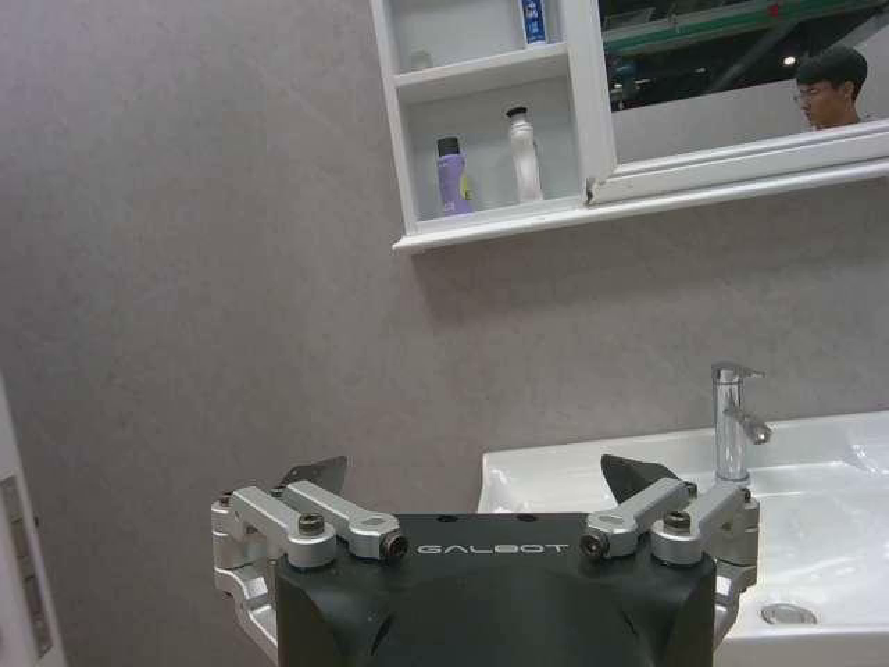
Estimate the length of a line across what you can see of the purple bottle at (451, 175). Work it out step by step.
Real span ≈ 11.4 cm
Edges: (445, 138), (457, 212)
Span in the image = sqrt((457 - 445)^2 + (212 - 138)^2) = 75 px
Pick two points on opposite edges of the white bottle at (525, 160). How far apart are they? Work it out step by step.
Real span ≈ 14.3 cm
Edges: (517, 107), (531, 200)
Span in the image = sqrt((531 - 517)^2 + (200 - 107)^2) = 94 px
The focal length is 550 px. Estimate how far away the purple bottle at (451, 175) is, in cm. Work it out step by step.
Depth = focal length * real span / span in the image = 550 * 11.4 / 75 = 83.6 cm
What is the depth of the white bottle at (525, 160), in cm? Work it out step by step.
Depth = focal length * real span / span in the image = 550 * 14.3 / 94 = 83.7 cm
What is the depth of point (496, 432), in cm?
96.4
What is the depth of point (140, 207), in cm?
100.5
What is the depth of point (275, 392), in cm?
101.5
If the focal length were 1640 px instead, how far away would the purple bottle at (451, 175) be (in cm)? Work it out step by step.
Depth = focal length * real span / span in the image = 1640 * 11.4 / 75 = 249.3 cm
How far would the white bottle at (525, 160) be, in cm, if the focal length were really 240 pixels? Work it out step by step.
Depth = focal length * real span / span in the image = 240 * 14.3 / 94 = 36.5 cm
